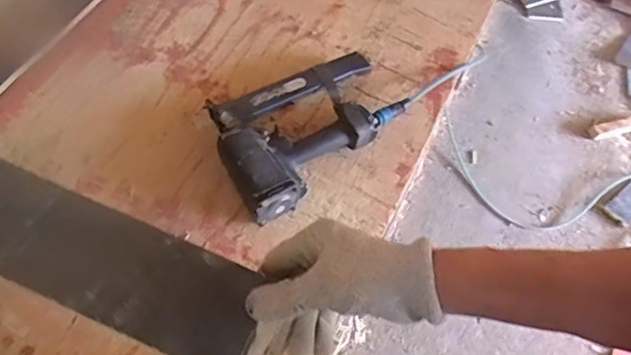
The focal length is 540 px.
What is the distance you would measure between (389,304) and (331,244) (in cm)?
5.7

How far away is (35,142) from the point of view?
34.61 inches

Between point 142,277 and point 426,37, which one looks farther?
point 426,37

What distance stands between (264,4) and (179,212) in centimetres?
47.5

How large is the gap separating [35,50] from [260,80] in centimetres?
41.1

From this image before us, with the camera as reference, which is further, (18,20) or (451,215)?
(451,215)

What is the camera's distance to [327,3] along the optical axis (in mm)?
1082

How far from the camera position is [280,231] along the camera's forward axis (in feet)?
2.798

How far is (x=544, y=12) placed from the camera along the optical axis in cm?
211.7

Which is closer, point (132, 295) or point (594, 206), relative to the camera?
point (132, 295)

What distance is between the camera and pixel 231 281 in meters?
0.409

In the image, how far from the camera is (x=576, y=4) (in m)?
2.179

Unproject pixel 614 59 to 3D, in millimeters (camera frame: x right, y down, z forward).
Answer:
(1162, -458, 2098)

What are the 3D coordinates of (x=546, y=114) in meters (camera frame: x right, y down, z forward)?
(0.816, -0.223, 1.913)

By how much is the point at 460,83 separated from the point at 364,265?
161.7cm

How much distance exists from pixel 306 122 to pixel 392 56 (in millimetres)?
251

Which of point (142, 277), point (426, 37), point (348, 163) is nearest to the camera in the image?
point (142, 277)

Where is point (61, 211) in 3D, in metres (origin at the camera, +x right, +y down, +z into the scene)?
(-0.197, 0.027, 0.418)

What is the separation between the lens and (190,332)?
39.1 cm

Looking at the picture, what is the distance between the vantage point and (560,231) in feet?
5.523

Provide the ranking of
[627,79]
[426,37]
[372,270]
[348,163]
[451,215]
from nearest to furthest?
[372,270]
[348,163]
[426,37]
[451,215]
[627,79]

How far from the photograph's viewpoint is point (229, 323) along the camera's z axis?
396 millimetres

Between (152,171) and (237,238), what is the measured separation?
172 millimetres
